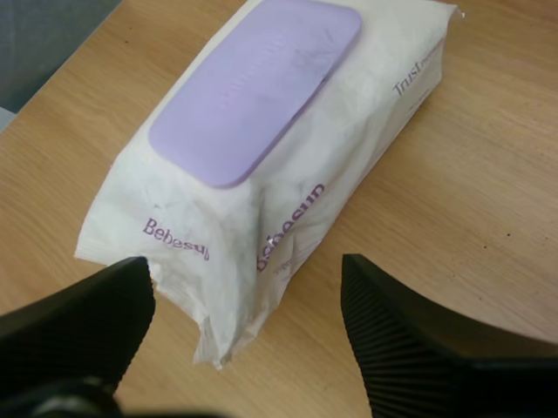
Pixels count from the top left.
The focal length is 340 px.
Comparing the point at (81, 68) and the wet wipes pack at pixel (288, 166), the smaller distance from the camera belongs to the wet wipes pack at pixel (288, 166).
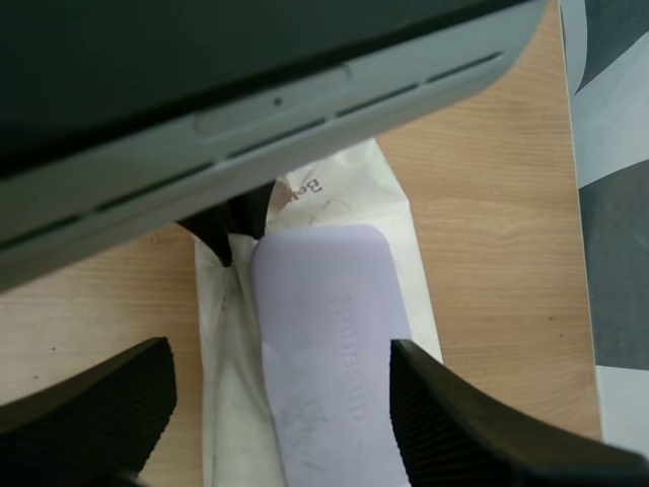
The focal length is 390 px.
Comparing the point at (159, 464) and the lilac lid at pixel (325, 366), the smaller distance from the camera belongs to the lilac lid at pixel (325, 366).
